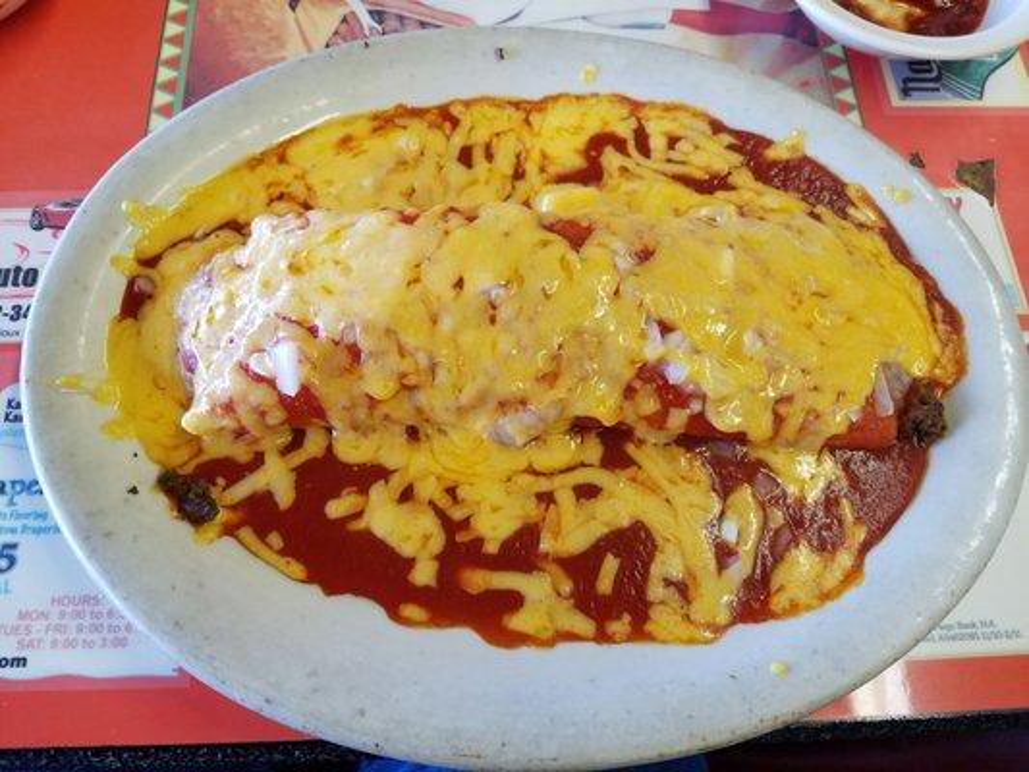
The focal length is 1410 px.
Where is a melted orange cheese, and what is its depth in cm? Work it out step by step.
Position in the image: (520, 340)
Opposite edges: (114, 323), (948, 375)
Apparent size = sqrt((948 - 114)**2 + (375 - 323)**2) = 836 px
Physical size ~ 25.0 cm
Depth = focal length * physical size / apparent size = 1410 * 25.0 / 836 = 42.2 cm
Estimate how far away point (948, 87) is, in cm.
54.6
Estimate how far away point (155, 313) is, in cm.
44.1
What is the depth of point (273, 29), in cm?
54.4
